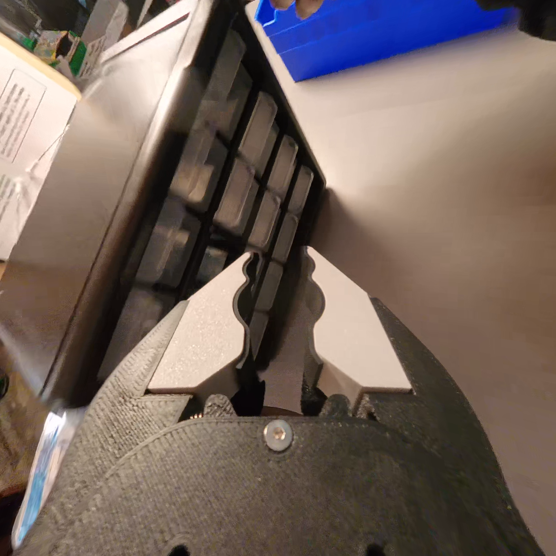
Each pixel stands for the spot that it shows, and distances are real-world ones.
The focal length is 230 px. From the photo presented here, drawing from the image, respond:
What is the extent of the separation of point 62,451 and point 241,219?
59.5 cm

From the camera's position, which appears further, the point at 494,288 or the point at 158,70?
the point at 494,288

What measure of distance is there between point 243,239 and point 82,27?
4.430m

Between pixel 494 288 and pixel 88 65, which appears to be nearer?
pixel 494 288

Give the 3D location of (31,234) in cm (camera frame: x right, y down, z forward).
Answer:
(-19.4, -3.4, 18.4)

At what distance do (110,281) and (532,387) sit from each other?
0.310 meters

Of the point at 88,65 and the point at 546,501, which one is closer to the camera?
the point at 546,501

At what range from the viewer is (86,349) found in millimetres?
119

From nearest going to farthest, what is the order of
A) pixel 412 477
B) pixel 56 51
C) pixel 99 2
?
pixel 412 477, pixel 56 51, pixel 99 2

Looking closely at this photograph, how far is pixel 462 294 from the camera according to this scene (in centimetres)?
22.2

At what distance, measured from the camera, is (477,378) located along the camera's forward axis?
20.3cm

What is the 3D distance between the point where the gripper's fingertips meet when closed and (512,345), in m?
0.217

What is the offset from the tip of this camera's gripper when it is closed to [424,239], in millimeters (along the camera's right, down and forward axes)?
(156, -25, 95)

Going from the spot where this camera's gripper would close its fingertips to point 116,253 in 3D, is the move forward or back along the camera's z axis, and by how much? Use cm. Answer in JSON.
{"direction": "back", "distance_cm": 3.0}

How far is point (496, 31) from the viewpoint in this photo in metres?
0.262

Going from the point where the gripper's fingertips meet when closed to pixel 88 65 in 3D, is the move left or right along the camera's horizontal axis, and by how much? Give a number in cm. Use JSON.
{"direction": "left", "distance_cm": 117.7}

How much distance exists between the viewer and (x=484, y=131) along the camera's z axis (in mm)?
245

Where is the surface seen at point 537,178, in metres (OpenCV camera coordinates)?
(0.240, -0.092, 0.215)

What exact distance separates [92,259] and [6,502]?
264.2 cm

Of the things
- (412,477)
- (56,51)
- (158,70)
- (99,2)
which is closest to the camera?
(412,477)

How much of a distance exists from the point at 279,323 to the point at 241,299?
20.2 centimetres

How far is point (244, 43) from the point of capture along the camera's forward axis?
15.6 cm

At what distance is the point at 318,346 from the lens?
75mm

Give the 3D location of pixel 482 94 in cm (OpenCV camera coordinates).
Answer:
(22.3, -20.0, 25.4)

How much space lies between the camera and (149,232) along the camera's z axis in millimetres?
131

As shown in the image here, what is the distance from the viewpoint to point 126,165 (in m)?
0.134

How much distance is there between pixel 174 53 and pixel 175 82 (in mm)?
27
